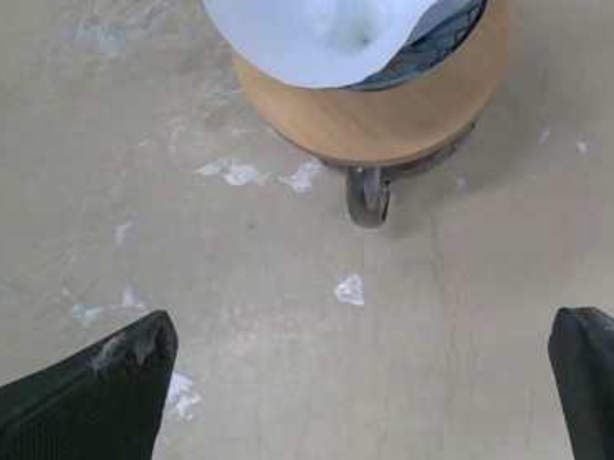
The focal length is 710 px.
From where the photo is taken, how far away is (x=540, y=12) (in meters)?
0.40

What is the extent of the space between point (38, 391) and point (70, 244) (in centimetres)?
32.9

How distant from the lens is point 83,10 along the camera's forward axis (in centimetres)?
44.4

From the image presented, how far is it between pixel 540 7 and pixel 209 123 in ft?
0.67

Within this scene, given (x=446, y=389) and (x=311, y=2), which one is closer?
(x=311, y=2)

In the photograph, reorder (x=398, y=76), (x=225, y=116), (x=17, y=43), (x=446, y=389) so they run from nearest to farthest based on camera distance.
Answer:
1. (x=398, y=76)
2. (x=446, y=389)
3. (x=225, y=116)
4. (x=17, y=43)

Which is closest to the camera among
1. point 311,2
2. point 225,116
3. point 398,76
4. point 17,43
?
point 398,76

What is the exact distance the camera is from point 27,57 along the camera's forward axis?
0.45m

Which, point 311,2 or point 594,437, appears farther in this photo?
point 311,2

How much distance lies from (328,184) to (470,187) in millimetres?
80

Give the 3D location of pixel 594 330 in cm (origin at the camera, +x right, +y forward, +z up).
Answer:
(5.6, 13.2, -1.9)

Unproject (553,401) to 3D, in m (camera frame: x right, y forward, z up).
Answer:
(0.130, 0.364, -0.091)

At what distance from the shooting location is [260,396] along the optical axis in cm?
39.2

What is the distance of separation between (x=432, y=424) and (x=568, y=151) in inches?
6.56

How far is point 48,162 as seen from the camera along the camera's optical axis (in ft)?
1.42

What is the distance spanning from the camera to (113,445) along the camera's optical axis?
4.85 inches

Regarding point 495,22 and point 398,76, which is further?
point 495,22

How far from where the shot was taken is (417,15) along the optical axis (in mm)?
210

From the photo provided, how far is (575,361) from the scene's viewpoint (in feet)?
0.45

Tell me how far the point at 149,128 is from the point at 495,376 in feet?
0.79

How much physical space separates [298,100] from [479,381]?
0.593 ft

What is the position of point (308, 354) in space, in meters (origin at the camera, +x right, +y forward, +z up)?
(0.002, 0.391, -0.067)

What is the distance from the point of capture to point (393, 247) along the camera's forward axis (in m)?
0.39
